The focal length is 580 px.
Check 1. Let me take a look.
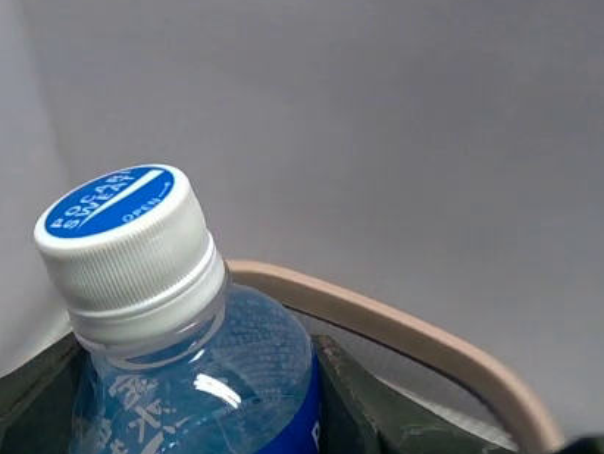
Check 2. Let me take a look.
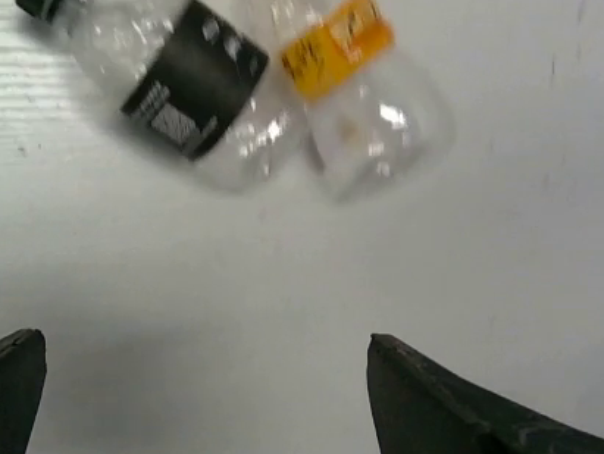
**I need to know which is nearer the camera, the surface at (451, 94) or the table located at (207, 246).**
The table located at (207, 246) sits closer.

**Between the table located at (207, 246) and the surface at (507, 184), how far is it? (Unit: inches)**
I get 8.1 inches.

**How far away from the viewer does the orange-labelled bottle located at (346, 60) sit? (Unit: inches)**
Roughly 10.8 inches from the viewpoint.

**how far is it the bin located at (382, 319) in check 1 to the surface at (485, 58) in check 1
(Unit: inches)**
Roughly 6.5 inches.

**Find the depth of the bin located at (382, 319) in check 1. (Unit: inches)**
About 13.0 inches from the camera.

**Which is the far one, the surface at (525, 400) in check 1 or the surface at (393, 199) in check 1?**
the surface at (393, 199) in check 1

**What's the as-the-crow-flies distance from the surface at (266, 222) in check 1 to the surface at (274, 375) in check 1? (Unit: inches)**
They're about 17.2 inches apart.

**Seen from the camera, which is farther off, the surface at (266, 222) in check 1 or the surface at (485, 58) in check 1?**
It would be the surface at (266, 222) in check 1.

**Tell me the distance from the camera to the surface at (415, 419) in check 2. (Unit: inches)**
I'd say 4.4 inches.

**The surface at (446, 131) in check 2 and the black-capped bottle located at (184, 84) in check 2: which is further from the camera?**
The surface at (446, 131) in check 2 is the more distant one.

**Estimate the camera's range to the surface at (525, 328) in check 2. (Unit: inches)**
Maybe 16.4 inches.

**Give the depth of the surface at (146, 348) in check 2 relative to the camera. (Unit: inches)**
I'd estimate 11.7 inches.

